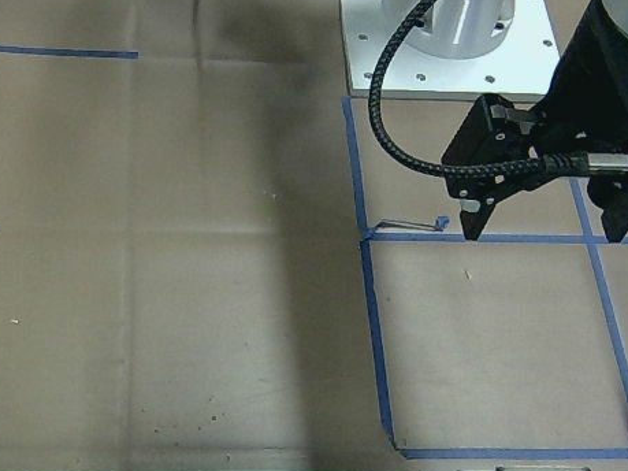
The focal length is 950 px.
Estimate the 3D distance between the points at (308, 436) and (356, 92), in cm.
42.5
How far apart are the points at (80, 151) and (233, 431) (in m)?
0.353
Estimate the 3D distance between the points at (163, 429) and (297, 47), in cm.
49.9
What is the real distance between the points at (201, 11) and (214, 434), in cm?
54.0
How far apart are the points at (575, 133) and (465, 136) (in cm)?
5.7
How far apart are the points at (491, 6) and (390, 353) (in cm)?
42.9
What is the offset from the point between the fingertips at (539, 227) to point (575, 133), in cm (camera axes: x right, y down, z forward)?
-1.3, -4.2, -9.1
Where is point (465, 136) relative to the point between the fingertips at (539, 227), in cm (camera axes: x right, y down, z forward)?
-6.5, -4.5, -6.6
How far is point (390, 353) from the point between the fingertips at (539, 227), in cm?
33.2
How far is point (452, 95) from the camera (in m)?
1.085
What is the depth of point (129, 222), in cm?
97.7
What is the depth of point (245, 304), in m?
0.938
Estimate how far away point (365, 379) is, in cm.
90.4
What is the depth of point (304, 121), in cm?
105.2
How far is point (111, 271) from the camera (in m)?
0.948
